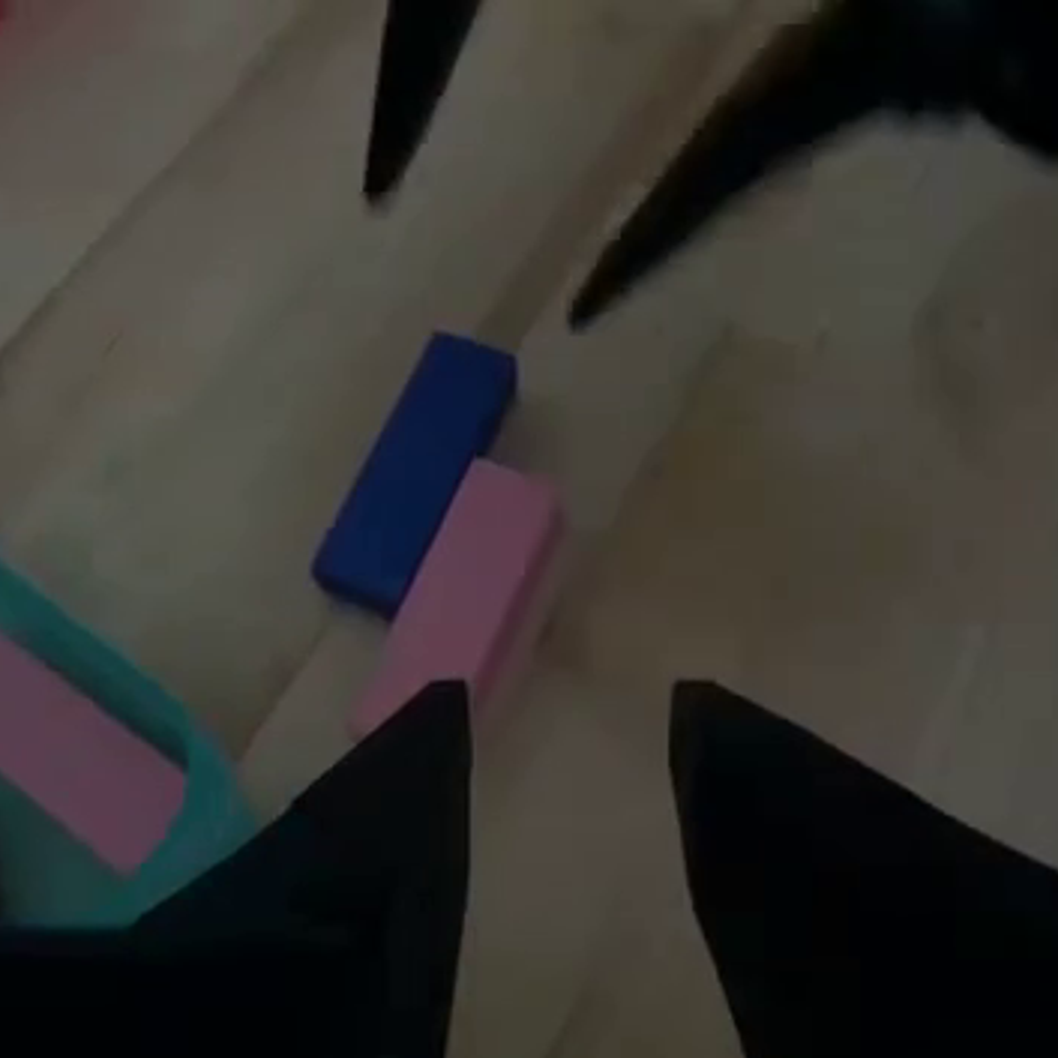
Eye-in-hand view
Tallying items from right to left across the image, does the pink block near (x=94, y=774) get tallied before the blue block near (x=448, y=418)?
no
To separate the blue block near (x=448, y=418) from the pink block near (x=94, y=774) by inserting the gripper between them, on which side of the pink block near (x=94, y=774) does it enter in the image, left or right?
right
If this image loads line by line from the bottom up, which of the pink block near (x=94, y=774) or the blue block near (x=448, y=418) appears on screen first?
the pink block
